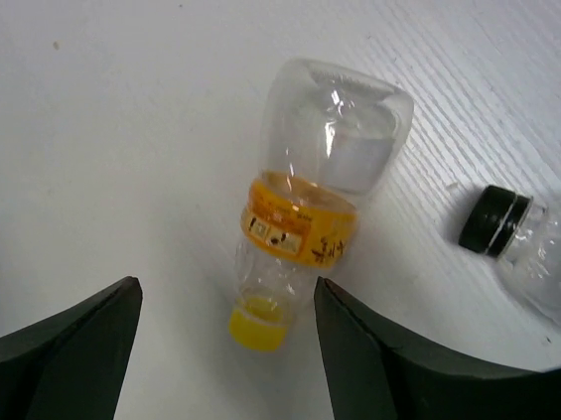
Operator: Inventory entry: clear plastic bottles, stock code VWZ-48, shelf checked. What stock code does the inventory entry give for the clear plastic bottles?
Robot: The stock code given is VWZ-48.
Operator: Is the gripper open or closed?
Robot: The gripper is open.
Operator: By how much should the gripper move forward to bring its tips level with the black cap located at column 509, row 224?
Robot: 0.033m
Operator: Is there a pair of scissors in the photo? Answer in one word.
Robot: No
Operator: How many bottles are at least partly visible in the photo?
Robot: Two bottles
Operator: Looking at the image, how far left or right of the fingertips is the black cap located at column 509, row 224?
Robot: right by 0.124m
